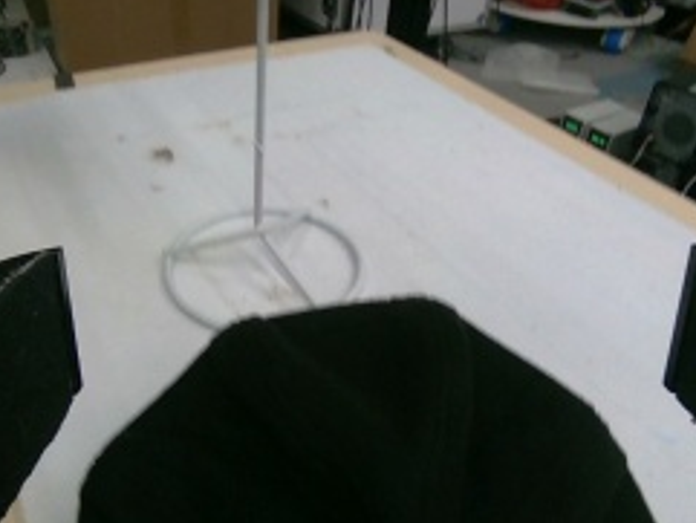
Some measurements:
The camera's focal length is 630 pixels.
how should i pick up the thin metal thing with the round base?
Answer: grip it gently by the upright pole and keep it vertical so it doesn't tip.
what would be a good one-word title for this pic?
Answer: workspace
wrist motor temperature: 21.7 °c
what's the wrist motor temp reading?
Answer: 21.7 °c
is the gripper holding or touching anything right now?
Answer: there's something black and fabric-looking between the jaws, but i can't tell from this view whether they're actually holding it.
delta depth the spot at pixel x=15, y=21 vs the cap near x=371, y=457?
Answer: 72.9 inches
